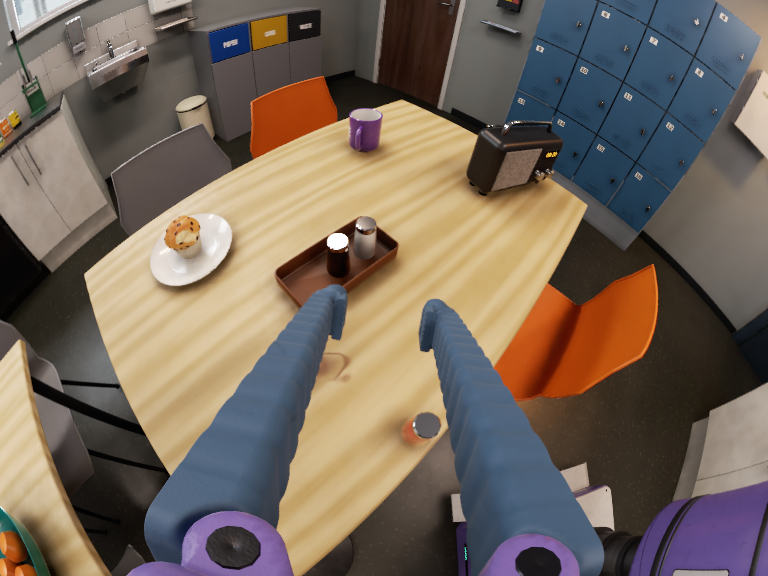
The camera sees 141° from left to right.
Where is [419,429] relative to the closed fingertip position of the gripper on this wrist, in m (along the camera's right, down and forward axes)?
(0.041, 0.135, 0.032)

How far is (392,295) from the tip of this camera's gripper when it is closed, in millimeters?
216

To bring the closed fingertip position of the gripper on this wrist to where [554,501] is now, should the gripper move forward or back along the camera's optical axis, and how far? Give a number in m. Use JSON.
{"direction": "back", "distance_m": 0.245}

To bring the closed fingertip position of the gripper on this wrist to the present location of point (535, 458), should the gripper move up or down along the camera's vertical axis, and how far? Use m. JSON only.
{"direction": "down", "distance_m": 0.023}

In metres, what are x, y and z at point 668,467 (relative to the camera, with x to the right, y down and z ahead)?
(1.513, 0.954, 0.962)

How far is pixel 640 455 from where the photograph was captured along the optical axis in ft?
3.332

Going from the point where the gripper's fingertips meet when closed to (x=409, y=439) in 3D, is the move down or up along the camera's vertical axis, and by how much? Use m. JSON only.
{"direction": "down", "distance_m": 0.165}

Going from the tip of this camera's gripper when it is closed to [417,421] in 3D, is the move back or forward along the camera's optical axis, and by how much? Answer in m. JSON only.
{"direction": "forward", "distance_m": 0.038}

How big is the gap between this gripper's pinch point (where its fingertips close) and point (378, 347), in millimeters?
173

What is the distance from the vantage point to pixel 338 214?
0.609m

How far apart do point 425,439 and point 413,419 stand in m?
0.029

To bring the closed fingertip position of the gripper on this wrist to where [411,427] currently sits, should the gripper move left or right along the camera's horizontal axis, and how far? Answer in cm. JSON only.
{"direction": "right", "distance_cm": 3.3}

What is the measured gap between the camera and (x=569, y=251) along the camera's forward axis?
169.5 cm

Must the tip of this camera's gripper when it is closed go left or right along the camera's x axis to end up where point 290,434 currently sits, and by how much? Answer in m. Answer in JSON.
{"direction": "left", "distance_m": 0.032}

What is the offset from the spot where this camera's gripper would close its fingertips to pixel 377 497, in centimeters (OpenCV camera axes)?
(-0.8, 24.4, 4.2)

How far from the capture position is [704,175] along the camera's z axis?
1.247 metres

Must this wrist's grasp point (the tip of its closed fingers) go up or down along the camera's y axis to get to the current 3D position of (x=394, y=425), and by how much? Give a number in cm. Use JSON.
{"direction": "down", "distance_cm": 16.1}

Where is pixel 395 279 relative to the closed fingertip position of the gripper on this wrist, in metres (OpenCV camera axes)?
(0.020, -0.043, 0.233)

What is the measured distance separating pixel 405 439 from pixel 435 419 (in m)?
0.068

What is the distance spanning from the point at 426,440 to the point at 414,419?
35 mm
